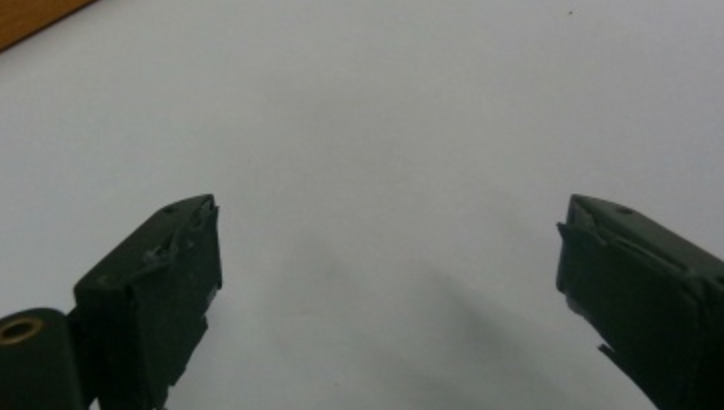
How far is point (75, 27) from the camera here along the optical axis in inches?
6.55

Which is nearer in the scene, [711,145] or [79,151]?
[79,151]

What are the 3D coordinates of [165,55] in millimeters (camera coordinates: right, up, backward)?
(-76, 58, -163)

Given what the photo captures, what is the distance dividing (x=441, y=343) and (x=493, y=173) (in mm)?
62

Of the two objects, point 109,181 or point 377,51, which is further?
point 377,51

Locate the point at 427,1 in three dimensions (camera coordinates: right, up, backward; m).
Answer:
(0.029, 0.092, -0.194)

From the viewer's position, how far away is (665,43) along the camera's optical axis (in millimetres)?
196

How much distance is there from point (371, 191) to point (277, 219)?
0.103 feet

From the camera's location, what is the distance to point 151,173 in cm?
13.7

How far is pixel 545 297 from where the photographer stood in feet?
0.426

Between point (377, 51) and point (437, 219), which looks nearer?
point (437, 219)

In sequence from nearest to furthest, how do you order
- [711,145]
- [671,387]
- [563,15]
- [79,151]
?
[671,387]
[79,151]
[711,145]
[563,15]

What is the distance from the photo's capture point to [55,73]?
0.154 m

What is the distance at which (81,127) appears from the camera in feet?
0.469

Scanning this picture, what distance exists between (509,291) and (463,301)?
1.5cm

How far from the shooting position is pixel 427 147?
15.3cm

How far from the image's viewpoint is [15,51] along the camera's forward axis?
0.515ft

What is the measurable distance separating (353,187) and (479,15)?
0.358 ft

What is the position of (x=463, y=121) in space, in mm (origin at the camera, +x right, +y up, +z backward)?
(37, 31, -160)

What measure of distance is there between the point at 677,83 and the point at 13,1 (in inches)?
10.20

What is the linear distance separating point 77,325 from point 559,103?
0.170 meters

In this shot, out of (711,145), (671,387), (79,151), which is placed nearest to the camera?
(671,387)

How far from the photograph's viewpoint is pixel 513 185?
0.487 ft
